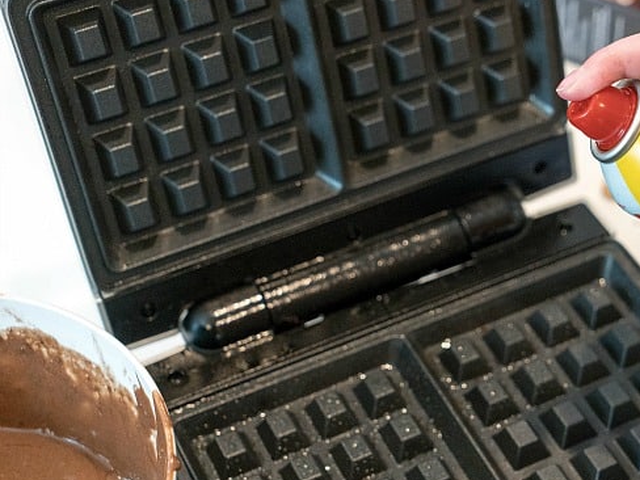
Width of the red spray nozzle please. Use mm. Use a full sentence.
Answer:
To grasp the red spray nozzle, the gripper must open about 24 mm.
The waffle iron hinge and the red spray nozzle: which is further from the camera? Use a full sentence.
Answer:
Between the waffle iron hinge and the red spray nozzle, the object deeper in the scene is the waffle iron hinge.
Figure out the length of the waffle iron hinge. Use mm. Use a full sentence.
Answer:
Judging from the image, the waffle iron hinge is about 155 mm long.
